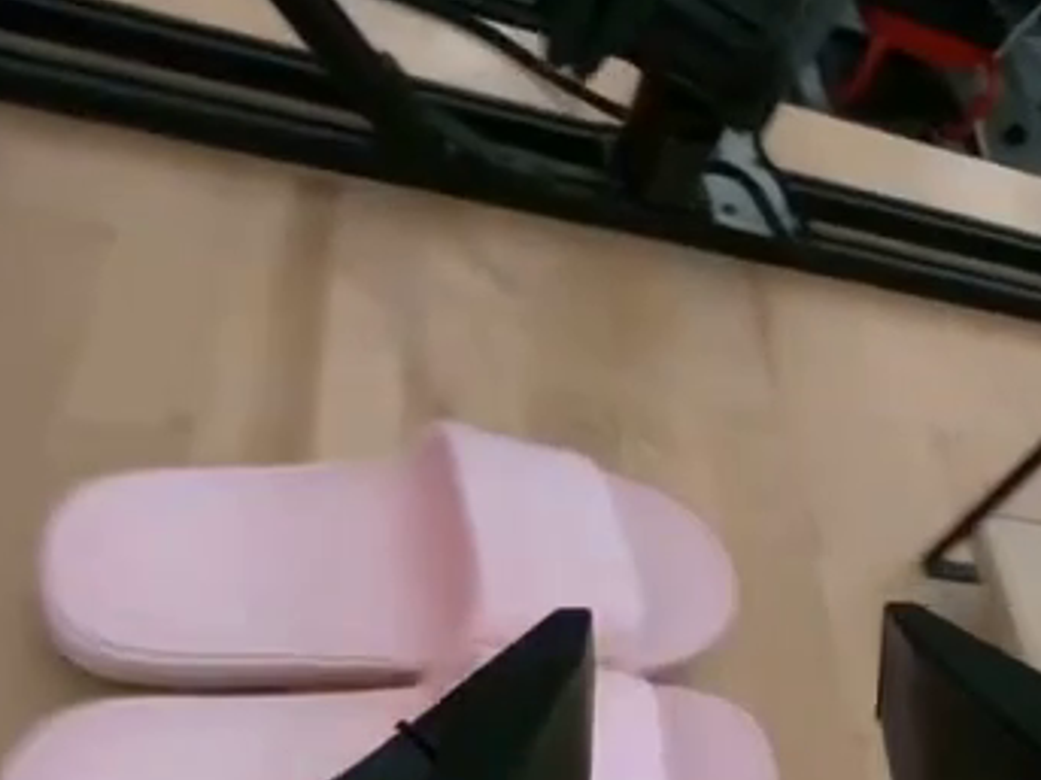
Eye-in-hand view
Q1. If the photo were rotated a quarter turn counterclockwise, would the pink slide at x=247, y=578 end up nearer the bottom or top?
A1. bottom

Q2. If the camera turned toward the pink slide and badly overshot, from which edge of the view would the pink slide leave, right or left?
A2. right

